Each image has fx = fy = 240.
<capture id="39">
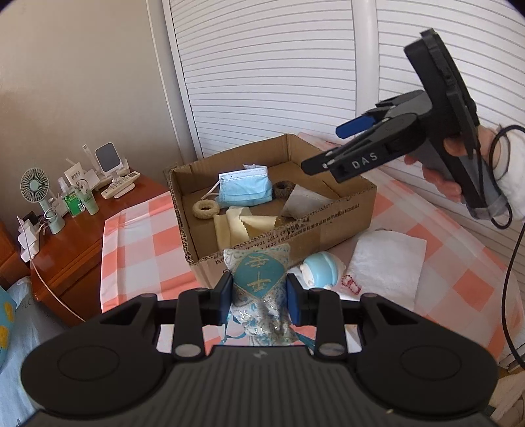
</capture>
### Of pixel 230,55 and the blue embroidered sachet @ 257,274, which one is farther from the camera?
Pixel 230,55.

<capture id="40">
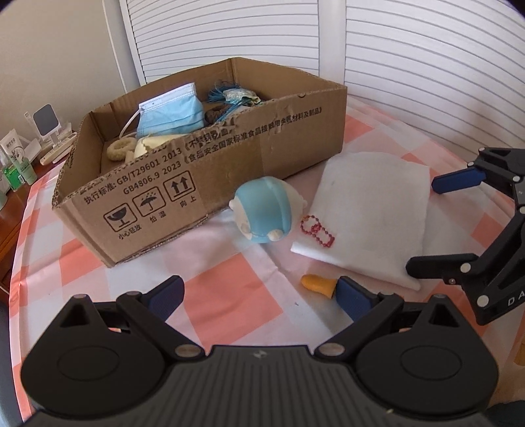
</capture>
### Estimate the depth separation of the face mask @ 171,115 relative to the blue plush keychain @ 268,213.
10.6 cm.

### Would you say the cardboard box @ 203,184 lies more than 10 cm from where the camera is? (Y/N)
Y.

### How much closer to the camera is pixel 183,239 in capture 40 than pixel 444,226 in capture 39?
12.5 cm.

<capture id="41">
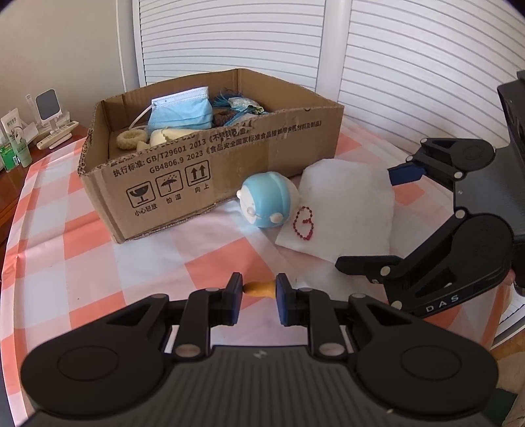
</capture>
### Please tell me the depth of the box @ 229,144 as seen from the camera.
18.8 cm.

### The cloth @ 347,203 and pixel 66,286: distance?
26.6 cm.

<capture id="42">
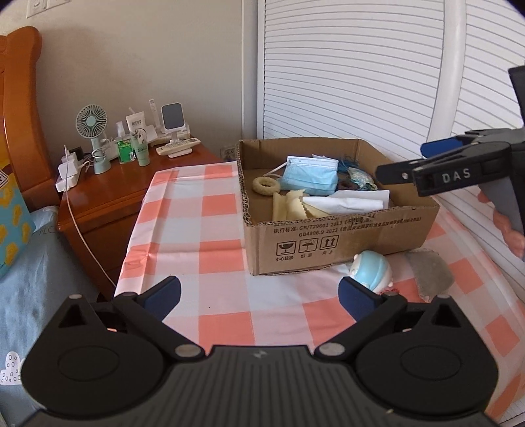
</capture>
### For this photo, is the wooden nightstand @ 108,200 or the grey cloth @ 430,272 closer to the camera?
The grey cloth.

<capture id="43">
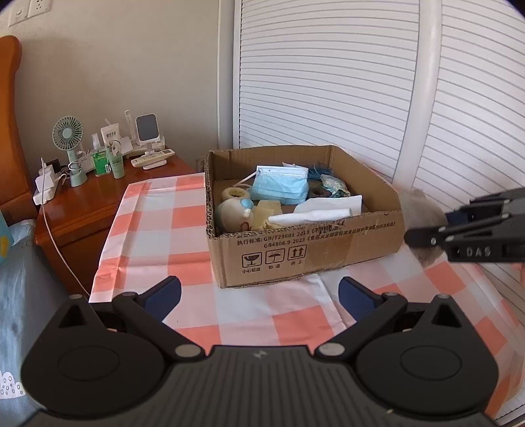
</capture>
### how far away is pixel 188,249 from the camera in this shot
31.9 cm.

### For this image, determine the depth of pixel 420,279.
27.3 cm.

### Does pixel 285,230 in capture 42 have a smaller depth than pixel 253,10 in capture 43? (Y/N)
Y.

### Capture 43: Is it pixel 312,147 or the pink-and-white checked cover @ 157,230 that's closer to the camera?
The pink-and-white checked cover @ 157,230.

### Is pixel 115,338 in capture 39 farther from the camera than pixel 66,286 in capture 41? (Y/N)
N.

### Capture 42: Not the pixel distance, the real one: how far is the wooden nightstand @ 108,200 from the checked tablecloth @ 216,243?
36.4 cm.

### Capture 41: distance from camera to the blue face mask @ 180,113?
28.5 cm.

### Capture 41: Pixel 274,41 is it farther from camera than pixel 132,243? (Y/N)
Y.

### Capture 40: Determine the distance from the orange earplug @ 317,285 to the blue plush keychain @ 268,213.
5.5 cm.

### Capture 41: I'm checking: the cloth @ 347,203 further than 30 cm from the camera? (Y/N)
N.

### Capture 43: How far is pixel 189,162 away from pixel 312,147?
72.8 cm.

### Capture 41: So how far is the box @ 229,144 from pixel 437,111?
40.1 cm.

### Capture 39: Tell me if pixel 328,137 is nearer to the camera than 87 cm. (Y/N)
Y.

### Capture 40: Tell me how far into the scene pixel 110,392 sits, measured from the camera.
3.7 cm.

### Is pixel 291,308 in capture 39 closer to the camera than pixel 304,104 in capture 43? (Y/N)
Y.

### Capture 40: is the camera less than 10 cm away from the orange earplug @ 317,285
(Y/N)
N.

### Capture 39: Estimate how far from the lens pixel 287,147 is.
49.6 cm.

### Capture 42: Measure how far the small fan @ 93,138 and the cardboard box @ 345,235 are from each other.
71.9 cm.

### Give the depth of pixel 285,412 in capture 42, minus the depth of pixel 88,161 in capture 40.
-18.0 cm.

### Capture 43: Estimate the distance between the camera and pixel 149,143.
68.9 cm.

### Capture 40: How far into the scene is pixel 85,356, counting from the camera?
4.5 cm.

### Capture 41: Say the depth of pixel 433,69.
28.5 cm.

